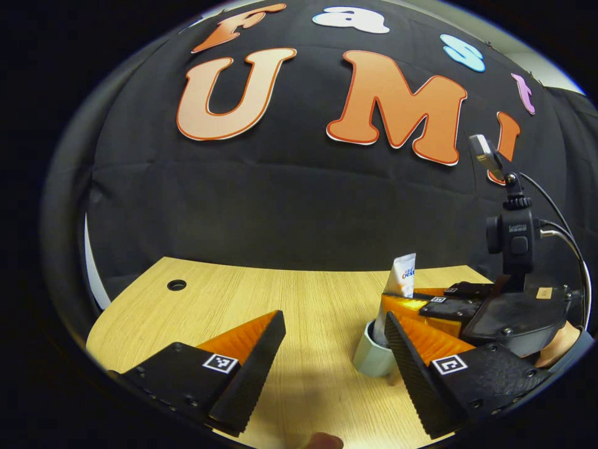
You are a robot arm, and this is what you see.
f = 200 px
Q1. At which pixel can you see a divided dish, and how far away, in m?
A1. This image doesn't seem to have a divided dish in it.

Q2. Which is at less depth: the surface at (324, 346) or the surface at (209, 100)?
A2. The surface at (324, 346).

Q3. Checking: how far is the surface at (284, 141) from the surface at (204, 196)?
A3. 0.250 m.

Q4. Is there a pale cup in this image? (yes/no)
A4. Yes.

